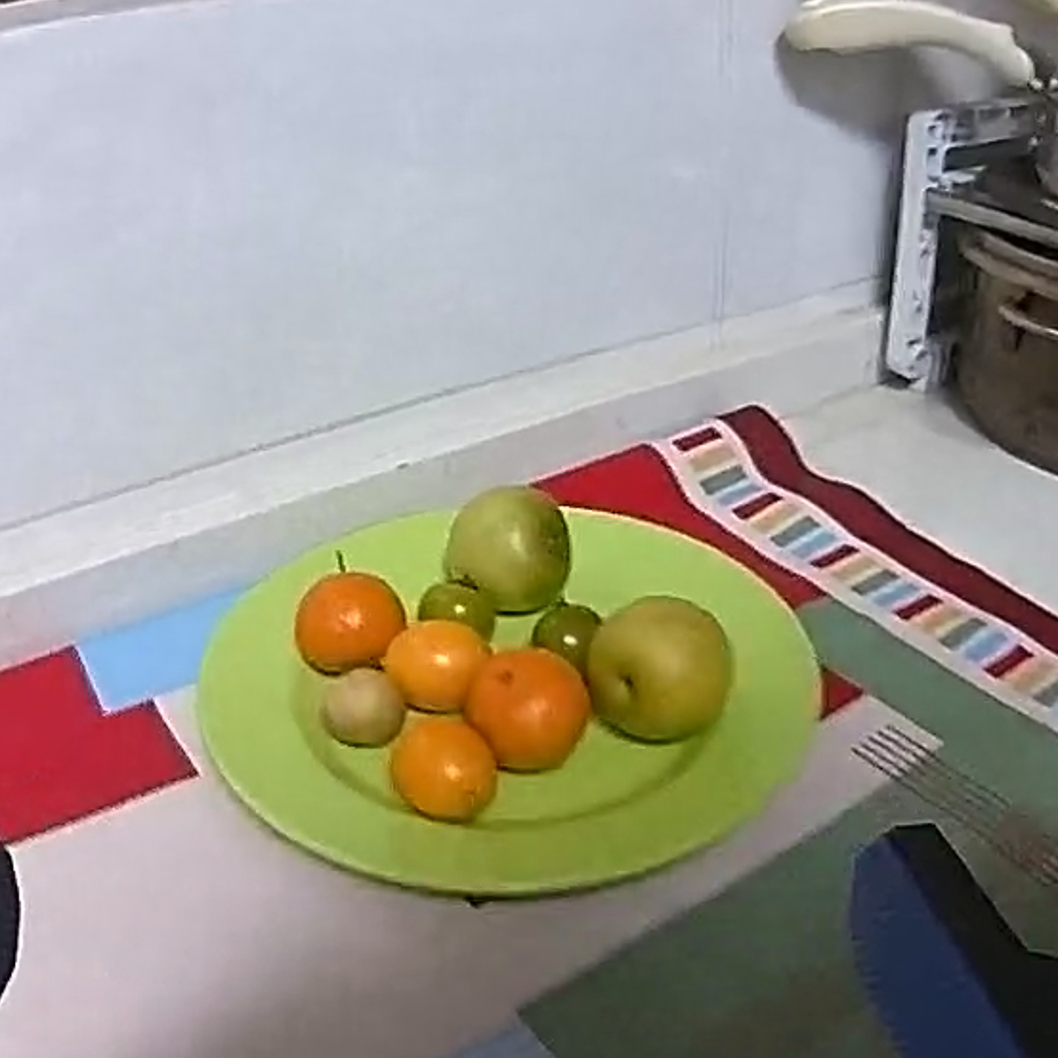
the green apple at pixel (663,655) width, estimated (mm):
48
the green plate distance from viewpoint (mm):
360
distance from the green plate at pixel (612,810) to the green apple at pixel (663,655) (mm):
53
